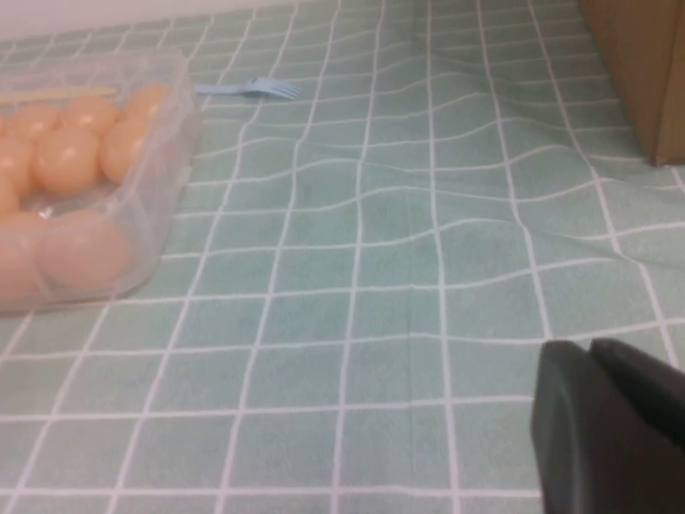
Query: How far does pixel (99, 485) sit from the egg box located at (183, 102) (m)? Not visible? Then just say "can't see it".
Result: Somewhere around 0.269 metres.
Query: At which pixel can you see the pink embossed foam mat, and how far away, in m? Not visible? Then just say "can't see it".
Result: can't see it
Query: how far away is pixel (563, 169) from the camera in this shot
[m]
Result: 0.401 metres or so.
